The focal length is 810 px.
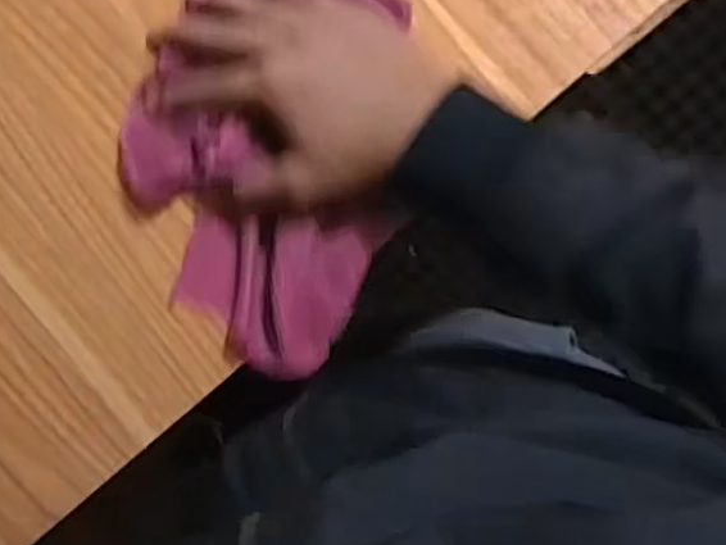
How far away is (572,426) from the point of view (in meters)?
0.36

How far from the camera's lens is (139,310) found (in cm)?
46.9

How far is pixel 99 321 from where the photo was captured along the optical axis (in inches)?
18.40

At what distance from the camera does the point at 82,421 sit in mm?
469

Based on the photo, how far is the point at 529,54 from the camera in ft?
1.53

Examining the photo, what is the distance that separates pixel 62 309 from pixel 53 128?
0.11 meters

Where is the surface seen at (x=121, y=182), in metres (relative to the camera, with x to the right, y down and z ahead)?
(-0.144, -0.053, 0.464)

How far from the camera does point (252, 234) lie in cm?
45.6

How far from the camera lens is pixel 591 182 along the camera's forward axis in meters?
0.39

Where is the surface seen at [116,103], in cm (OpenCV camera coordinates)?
(-14.8, -10.0, 46.5)

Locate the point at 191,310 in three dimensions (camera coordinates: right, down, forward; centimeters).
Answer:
(-10.3, 2.3, 47.0)

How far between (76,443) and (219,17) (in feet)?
0.87

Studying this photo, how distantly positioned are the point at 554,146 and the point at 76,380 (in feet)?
0.97

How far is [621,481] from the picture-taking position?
0.924 feet

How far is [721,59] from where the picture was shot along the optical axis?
4.748ft
